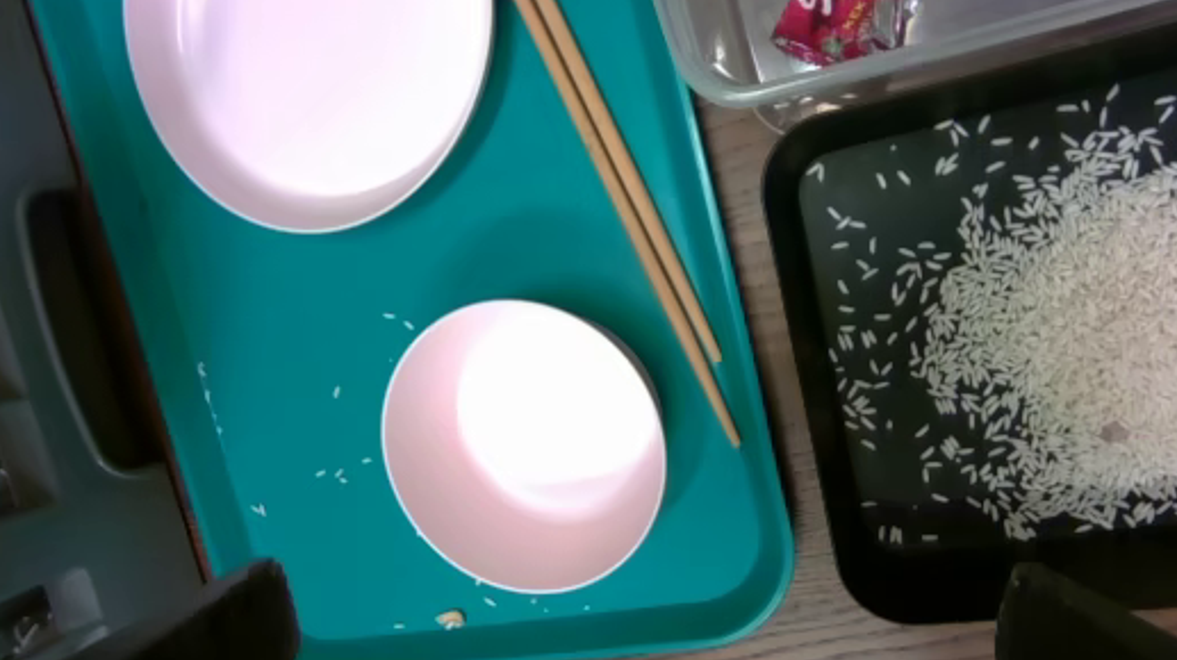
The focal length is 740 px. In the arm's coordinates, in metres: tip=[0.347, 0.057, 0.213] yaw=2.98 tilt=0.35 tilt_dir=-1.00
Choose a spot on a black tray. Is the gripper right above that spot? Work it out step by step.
Black tray: at (1162, 565)
Spot straight below the gripper: (772, 332)
Gap right in the image ≈ 0.147 m
Gap up in the image ≈ -0.079 m
Image right, in the arm's axes = (cos(yaw), sin(yaw)) = (cos(2.98), sin(2.98)) = (-0.987, 0.161)
Image up, in the arm's axes = (-sin(yaw), cos(yaw)) = (-0.161, -0.987)
Move = gap right · image right + gap up · image up = 0.147 · (-0.987, 0.161) + (-0.079) · (-0.161, -0.987) = (-0.132, 0.102) m
Target = tip + move = (0.347, 0.057) + (-0.132, 0.102) = (0.215, 0.159) m
Distance to move = √((-0.132)² + 0.102²) = 0.167 m
Lined up (within 0.02 m)? 0.167 ≥ 0.02, so no
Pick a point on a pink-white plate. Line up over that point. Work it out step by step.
Pink-white plate: at (520, 417)
Spot straight below the gripper: (772, 332)
Gap right in the image ≈ -0.111 m
Gap up in the image ≈ -0.044 m
Image right, in the arm's axes = (cos(yaw), sin(yaw)) = (cos(2.98), sin(2.98)) = (-0.987, 0.161)
Image up, in the arm's axes = (-sin(yaw), cos(yaw)) = (-0.161, -0.987)
Move = gap right · image right + gap up · image up = -0.111 · (-0.987, 0.161) + (-0.044) · (-0.161, -0.987) = (0.117, 0.026) m
Target = tip + move = (0.347, 0.057) + (0.117, 0.026) = (0.464, 0.083) m
Distance to move = √(0.117² + 0.026²) = 0.120 m
Lined up before moving (within 0.02 m)? 0.120 ≥ 0.02, so no
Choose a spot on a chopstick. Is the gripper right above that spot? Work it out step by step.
Chopstick: at (549, 51)
Spot straight below the gripper: (772, 332)
Gap right in the image ≈ -0.093 m
Gap up in the image ≈ 0.113 m
Image right, in the arm's axes = (cos(yaw), sin(yaw)) = (cos(2.98), sin(2.98)) = (-0.987, 0.161)
Image up, in the arm's axes = (-sin(yaw), cos(yaw)) = (-0.161, -0.987)
Move = gap right · image right + gap up · image up = -0.093 · (-0.987, 0.161) + 0.113 · (-0.161, -0.987) = (0.074, -0.127) m
Target = tip + move = (0.347, 0.057) + (0.074, -0.127) = (0.421, -0.070) m
Distance to move = √(0.074² + (-0.127)²) = 0.147 m
Lined up (within 0.02 m)? 0.147 ≥ 0.02, so no
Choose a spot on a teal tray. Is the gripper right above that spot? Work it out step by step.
Teal tray: at (262, 303)
Spot straight below the gripper: (772, 332)
Gap right in the image ≈ -0.250 m
Gap up in the image ≈ 0.002 m
Image right, in the arm's axes = (cos(yaw), sin(yaw)) = (cos(2.98), sin(2.98)) = (-0.987, 0.161)
Image up, in the arm's axes = (-sin(yaw), cos(yaw)) = (-0.161, -0.987)
Move = gap right · image right + gap up · image up = -0.250 · (-0.987, 0.161) + 0.002 · (-0.161, -0.987) = (0.246, -0.042) m
Target = tip + move = (0.347, 0.057) + (0.246, -0.042) = (0.593, 0.015) m
Distance to move = √(0.246² + (-0.042)²) = 0.250 m
Lined up (within 0.02 m)? 0.250 ≥ 0.02, so no
